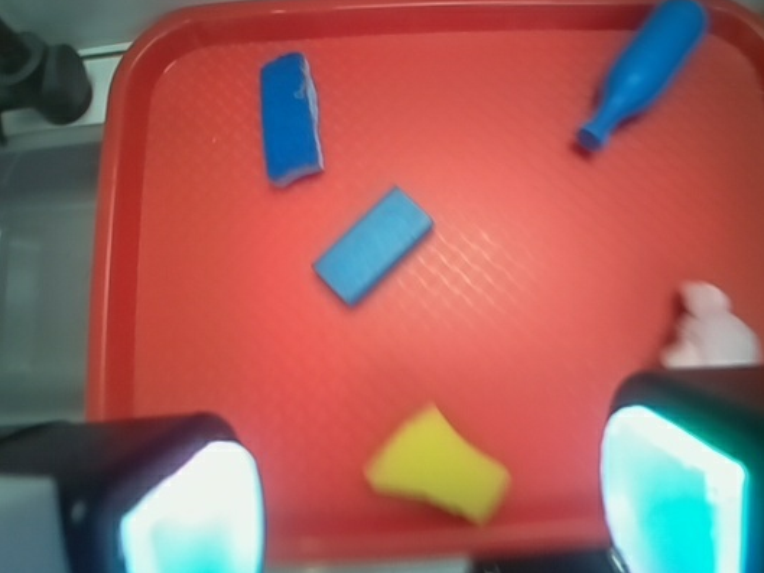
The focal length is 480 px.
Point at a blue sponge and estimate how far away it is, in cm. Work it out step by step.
Pixel: (390, 230)
Endpoints: (331, 287), (415, 204)
Apparent size = √((415 − 331)² + (287 − 204)²) = 118 px
True size ≈ 6.1 cm
Distance from the camera = focal length × true size / apparent size = 480 × 6.1 / 118 = 24.8 cm
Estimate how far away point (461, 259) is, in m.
0.26
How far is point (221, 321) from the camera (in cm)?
24.6
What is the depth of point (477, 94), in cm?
27.4
